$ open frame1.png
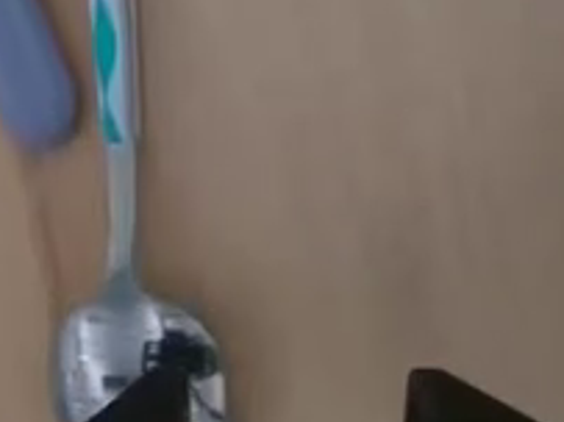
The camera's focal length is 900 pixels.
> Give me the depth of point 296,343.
I'd estimate 6.6 inches.
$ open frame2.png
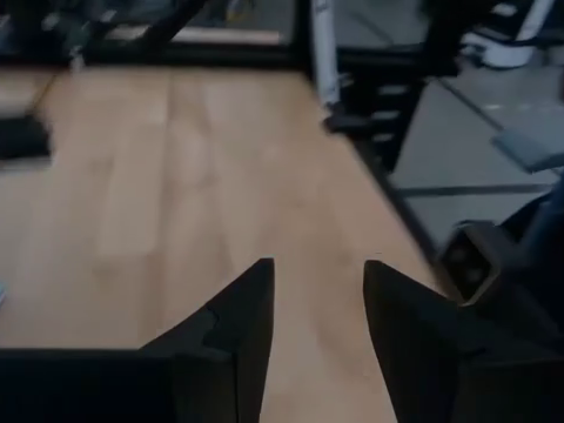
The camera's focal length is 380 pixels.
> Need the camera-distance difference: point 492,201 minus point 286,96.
48.5 inches more distance.
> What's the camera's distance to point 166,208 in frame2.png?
Estimated at 12.1 inches.
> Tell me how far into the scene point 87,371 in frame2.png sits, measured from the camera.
Depth: 1.3 inches.
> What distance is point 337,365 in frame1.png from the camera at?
Approximately 6.5 inches.
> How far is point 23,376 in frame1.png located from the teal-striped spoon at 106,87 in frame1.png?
Roughly 2.4 inches.
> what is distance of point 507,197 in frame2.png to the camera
69.5 inches.
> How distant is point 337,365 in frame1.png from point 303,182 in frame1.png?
Somewhere around 1.3 inches.
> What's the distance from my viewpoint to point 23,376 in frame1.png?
Close to 7.2 inches.
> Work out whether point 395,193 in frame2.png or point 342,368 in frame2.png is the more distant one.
Point 395,193 in frame2.png, I'd say.
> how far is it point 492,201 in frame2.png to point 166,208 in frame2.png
My estimate is 69.9 inches.
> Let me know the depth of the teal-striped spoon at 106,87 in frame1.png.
6.7 inches, roughly.
